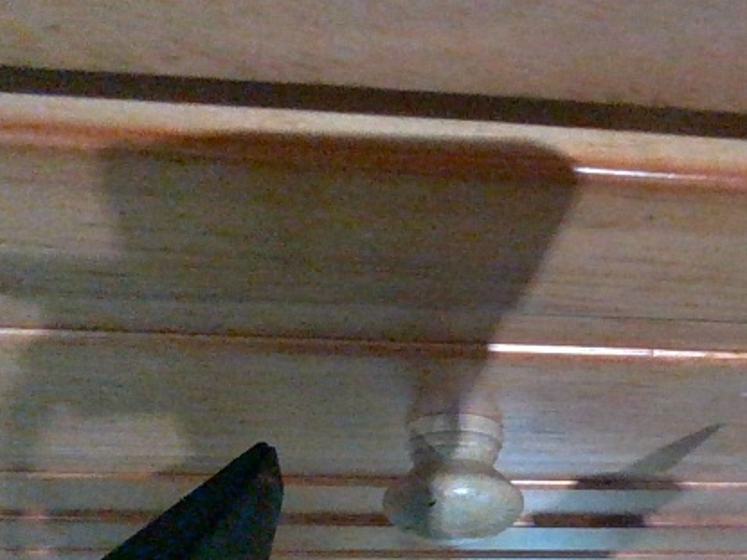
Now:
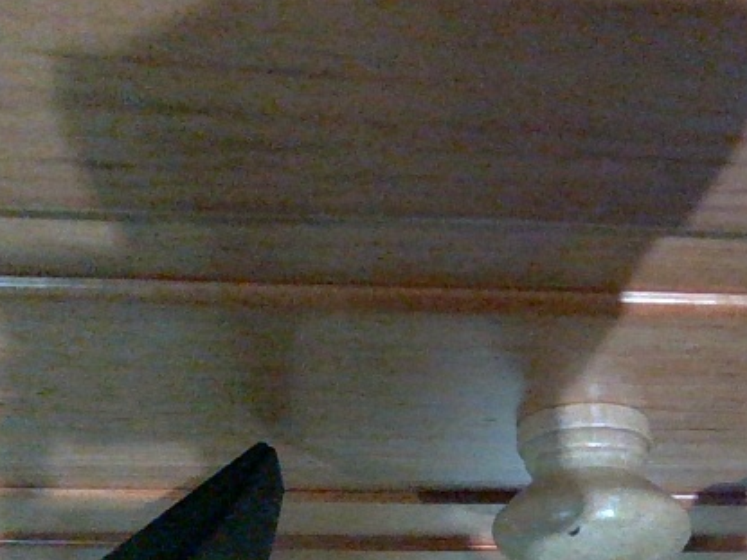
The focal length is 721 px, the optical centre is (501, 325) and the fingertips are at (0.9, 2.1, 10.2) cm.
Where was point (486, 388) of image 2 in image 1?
[381, 403]
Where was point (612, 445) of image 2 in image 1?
[467, 443]
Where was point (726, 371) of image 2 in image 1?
[539, 396]
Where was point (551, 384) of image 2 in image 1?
[420, 401]
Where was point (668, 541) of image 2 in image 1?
[501, 510]
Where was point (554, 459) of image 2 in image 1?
[427, 453]
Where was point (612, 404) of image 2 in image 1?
[469, 413]
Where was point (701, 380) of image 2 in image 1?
[528, 399]
